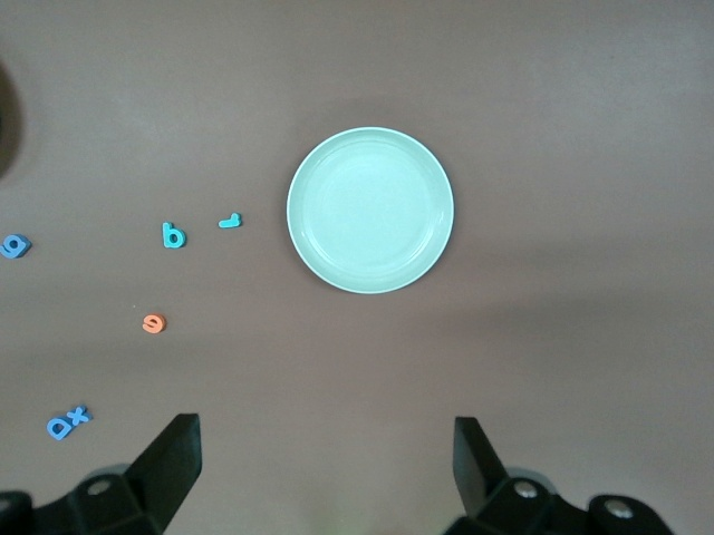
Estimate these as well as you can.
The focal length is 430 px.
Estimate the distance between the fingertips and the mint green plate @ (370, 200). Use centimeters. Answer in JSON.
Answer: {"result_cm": 39.5}
